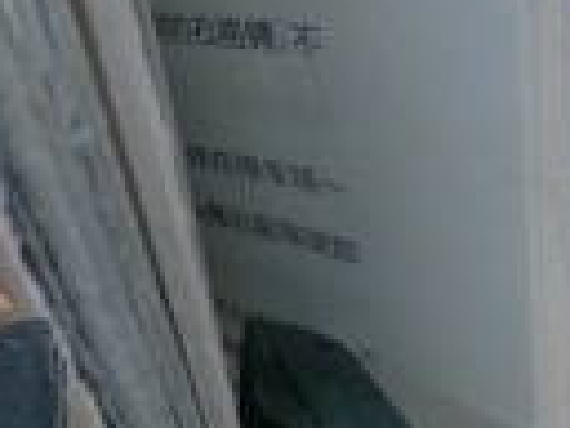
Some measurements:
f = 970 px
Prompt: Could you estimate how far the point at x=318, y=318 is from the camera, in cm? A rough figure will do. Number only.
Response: 10

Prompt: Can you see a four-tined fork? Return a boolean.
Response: False

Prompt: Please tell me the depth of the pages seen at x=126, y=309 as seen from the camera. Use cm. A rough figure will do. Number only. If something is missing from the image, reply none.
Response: 7

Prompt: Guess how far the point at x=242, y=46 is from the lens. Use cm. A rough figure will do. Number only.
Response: 9

